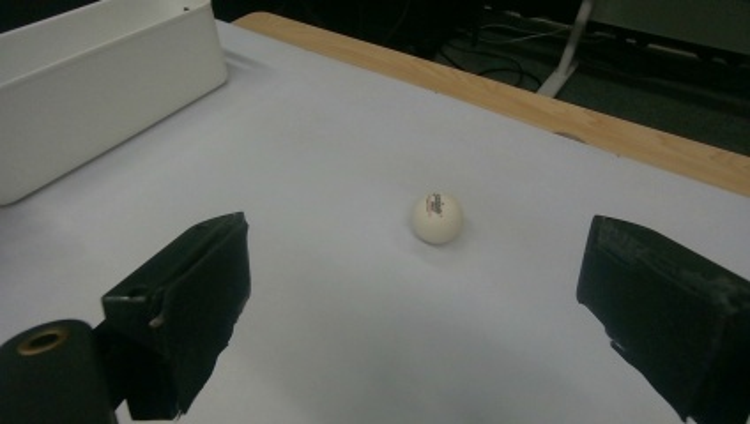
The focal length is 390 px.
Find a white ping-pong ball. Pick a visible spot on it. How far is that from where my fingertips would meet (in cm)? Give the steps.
Where the fingertips would meet: pixel (404, 234), depth: about 11.2 cm
White ping-pong ball: pixel (436, 212), depth: about 28.1 cm
Forward = object depth - fingertip depth = 28.1 - 11.2 = 16.9 cm
Right of the fingertips: about 3.6 cm
Down from the fingertips: about -0.6 cm
Distance = sqrt(forward^2 + right^2 + down^2) = sqrt(16.9^2 + 3.6^2 + (-0.6)^2) = 17.3 cm
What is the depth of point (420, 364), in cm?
24.6
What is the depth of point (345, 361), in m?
0.248
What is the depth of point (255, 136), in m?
0.400
